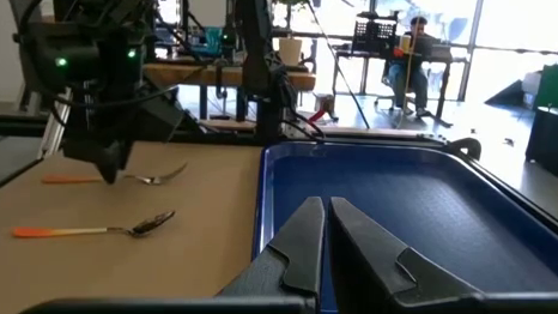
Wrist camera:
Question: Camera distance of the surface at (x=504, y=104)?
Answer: 5.163 m

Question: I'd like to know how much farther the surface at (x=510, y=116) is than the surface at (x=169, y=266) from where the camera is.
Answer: 4.556 m

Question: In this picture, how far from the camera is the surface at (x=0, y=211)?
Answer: 0.484 m

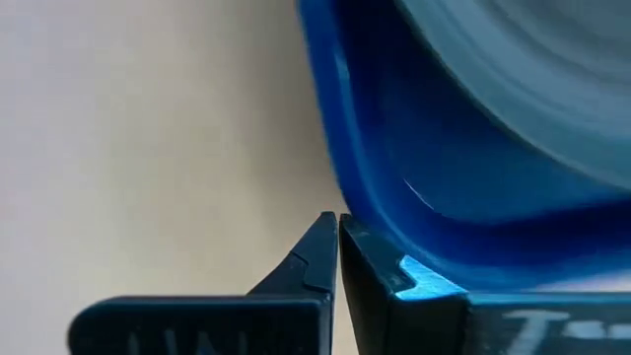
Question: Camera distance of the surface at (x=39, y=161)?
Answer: 0.124 m

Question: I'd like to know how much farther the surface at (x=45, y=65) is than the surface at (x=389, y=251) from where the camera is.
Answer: 0.038 m

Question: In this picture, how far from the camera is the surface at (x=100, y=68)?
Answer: 0.115 m

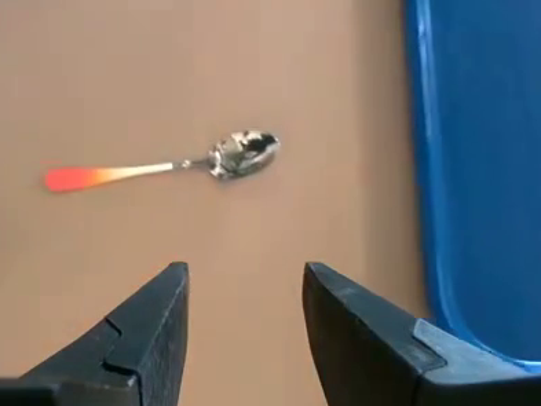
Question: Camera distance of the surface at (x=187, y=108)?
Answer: 0.331 m

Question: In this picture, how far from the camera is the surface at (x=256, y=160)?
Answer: 0.321 m

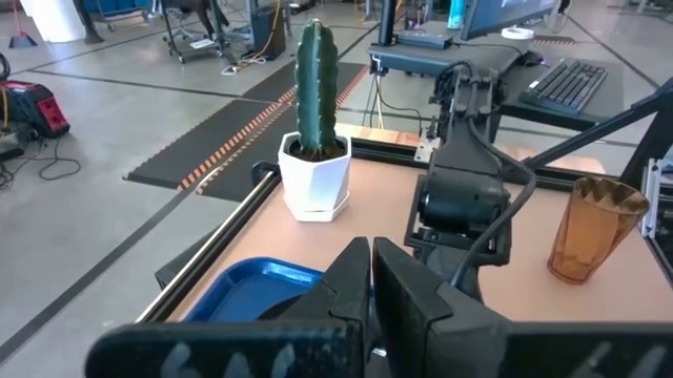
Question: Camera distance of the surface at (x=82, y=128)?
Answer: 2.953 m

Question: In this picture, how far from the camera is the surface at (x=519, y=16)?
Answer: 1.089 m

